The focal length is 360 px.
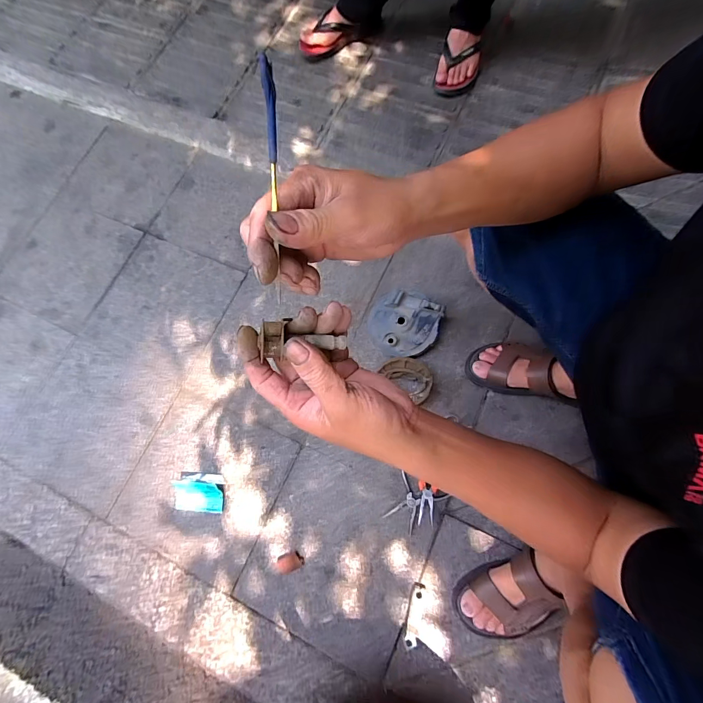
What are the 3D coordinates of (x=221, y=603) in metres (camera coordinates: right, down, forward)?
(-0.237, 0.460, 0.657)

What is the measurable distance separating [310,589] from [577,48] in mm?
1420

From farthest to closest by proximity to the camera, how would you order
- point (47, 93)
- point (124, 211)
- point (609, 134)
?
1. point (47, 93)
2. point (124, 211)
3. point (609, 134)

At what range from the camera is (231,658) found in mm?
631

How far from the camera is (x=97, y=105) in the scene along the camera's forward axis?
988 mm

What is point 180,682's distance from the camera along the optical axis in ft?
2.050

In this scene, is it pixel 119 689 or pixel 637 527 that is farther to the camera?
pixel 119 689

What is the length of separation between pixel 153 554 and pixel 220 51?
1.272 m

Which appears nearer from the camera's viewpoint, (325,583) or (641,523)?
(641,523)

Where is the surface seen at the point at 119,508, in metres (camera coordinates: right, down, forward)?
(-0.466, 0.316, 0.722)

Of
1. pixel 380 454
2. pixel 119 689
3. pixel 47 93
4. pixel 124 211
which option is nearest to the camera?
pixel 380 454

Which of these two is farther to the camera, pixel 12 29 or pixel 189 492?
pixel 12 29

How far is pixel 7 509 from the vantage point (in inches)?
28.82

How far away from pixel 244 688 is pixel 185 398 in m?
0.534

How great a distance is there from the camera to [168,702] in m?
0.615

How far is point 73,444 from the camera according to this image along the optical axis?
0.761 meters

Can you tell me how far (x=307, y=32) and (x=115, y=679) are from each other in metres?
1.518

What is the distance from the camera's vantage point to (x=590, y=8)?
0.995 meters

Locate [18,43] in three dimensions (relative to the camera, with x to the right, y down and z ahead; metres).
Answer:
(-0.996, -0.919, 1.073)

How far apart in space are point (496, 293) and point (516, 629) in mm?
521

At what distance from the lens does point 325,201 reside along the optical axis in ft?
0.798

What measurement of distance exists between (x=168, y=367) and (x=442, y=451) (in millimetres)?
700

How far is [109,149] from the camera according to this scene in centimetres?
96.9
